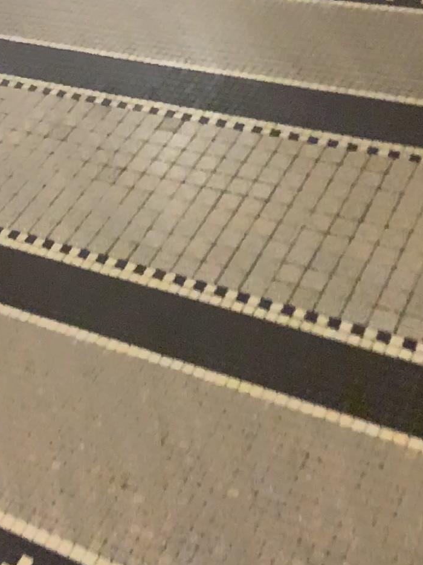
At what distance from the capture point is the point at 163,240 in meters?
1.72

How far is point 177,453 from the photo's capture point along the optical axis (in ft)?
4.60

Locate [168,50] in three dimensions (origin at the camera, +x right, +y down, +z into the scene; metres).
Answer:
(-0.10, -0.53, 2.15)

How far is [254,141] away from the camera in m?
1.87

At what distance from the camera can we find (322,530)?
1282 millimetres

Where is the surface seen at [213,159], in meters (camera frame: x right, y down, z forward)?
(0.00, -0.24, 1.85)

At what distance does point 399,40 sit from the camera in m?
2.01

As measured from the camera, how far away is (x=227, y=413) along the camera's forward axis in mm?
1433

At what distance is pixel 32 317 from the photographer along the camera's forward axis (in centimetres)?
164

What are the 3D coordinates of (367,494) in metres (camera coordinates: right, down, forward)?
(0.21, 0.28, 1.31)

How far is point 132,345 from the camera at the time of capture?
157 centimetres

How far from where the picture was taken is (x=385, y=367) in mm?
1444
